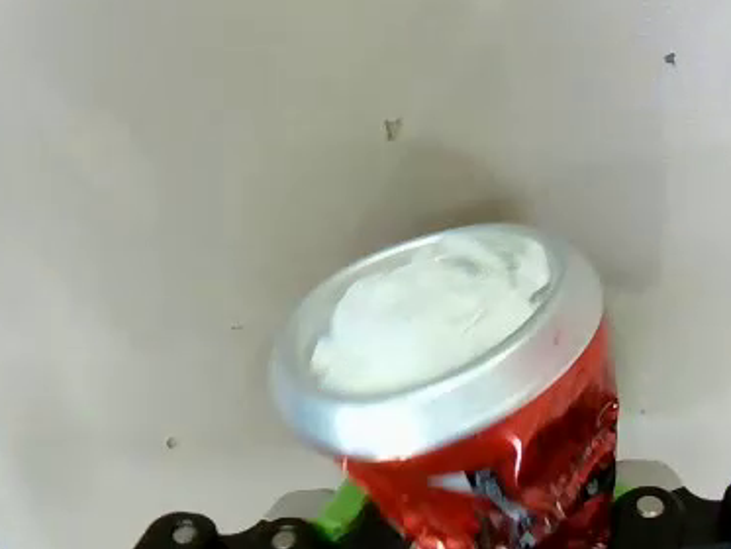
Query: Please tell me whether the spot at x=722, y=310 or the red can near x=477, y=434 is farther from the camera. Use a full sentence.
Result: Comparing the red can near x=477, y=434 and the spot at x=722, y=310, the more distant object is the spot at x=722, y=310.
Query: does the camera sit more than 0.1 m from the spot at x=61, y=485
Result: yes
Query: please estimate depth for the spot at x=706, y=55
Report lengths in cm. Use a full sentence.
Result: The camera is separated from the spot at x=706, y=55 by 11.2 cm.
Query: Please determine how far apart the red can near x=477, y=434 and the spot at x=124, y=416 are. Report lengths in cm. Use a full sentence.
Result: A string stretched from the red can near x=477, y=434 to the spot at x=124, y=416 would measure 10.4 cm.
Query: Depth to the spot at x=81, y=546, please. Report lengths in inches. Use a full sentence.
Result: The spot at x=81, y=546 has a depth from the camera of 7.8 in.
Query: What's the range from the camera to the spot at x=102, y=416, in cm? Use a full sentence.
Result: The camera sees the spot at x=102, y=416 at a depth of 16.7 cm.
